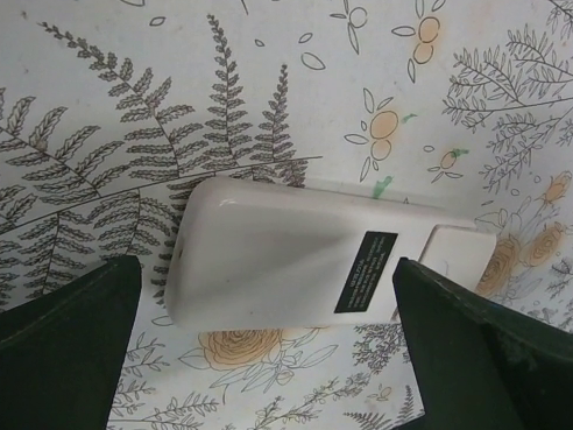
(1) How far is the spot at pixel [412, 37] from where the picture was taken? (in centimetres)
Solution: 16.2 centimetres
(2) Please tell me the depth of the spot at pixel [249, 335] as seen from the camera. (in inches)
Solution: 7.5 inches
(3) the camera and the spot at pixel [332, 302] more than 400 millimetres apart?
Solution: nope
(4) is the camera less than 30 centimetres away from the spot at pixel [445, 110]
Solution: yep
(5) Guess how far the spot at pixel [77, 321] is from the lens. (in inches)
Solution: 3.9 inches
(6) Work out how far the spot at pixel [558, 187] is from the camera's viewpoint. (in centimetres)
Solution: 24.8 centimetres
